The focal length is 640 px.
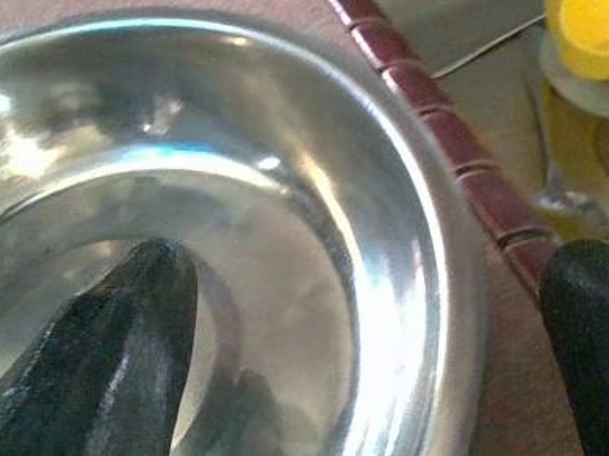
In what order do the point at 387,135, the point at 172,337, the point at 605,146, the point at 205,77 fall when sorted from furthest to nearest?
the point at 605,146 → the point at 205,77 → the point at 387,135 → the point at 172,337

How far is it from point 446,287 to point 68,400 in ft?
0.186

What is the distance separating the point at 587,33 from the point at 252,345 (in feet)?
0.955

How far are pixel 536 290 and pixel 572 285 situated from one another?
0.126ft

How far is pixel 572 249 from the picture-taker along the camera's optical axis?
0.089 metres

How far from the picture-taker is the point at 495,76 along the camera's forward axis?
0.382 meters

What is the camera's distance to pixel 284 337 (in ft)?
0.415

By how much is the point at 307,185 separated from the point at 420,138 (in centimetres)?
3.2

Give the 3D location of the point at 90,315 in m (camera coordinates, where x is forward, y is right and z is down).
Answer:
(0.075, -0.025, 0.010)

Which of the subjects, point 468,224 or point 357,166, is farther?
point 357,166

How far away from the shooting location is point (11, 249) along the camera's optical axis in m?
0.158

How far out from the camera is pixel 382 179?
122mm

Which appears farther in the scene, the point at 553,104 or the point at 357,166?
the point at 553,104

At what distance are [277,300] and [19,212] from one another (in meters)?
0.075

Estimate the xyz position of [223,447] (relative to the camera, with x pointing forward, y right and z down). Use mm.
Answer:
(118, -15, 41)

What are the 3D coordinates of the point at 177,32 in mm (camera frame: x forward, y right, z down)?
(142, -28, -44)

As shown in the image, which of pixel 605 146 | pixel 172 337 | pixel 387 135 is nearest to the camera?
pixel 172 337

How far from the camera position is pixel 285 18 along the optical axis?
19.0 centimetres

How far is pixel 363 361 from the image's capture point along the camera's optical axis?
4.62 inches

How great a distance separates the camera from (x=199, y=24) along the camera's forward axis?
0.141 m

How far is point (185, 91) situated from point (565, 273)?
0.097m

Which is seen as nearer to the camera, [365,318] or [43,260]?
[365,318]

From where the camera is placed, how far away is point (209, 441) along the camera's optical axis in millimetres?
119
